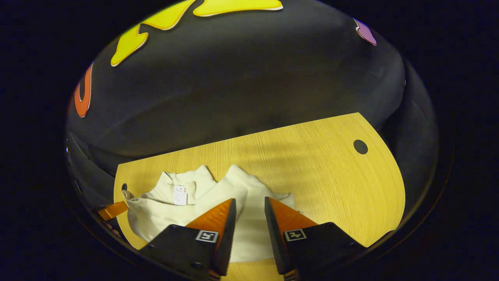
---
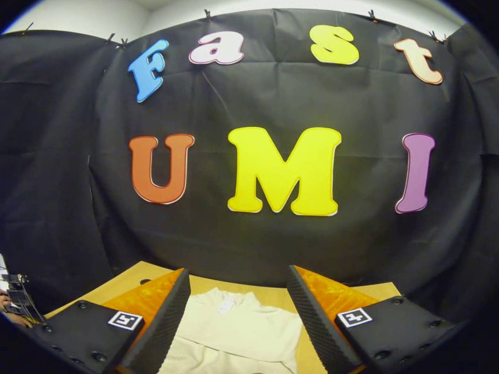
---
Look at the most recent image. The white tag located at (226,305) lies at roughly 57.2 cm from the camera.
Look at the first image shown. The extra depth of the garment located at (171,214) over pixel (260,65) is 4.1 cm.
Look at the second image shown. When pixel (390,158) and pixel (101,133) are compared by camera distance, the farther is pixel (101,133).
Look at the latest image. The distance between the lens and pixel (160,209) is 75.0 cm.
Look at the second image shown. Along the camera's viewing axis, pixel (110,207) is 78.9 cm out.
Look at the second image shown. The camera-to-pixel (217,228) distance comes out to 71.3 cm.
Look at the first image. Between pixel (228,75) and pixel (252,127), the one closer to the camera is pixel (228,75).
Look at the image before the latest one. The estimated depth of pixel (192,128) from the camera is 30.3 cm.
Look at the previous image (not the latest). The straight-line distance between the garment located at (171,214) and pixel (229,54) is 42.7 cm.
